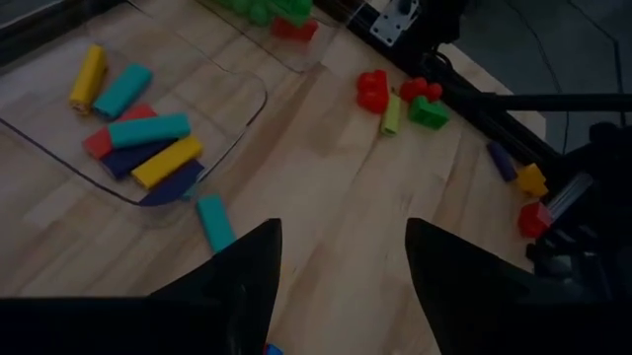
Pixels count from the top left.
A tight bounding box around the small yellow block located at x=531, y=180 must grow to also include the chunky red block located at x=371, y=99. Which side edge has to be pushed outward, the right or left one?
left

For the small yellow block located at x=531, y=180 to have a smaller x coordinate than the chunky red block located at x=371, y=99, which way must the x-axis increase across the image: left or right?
left

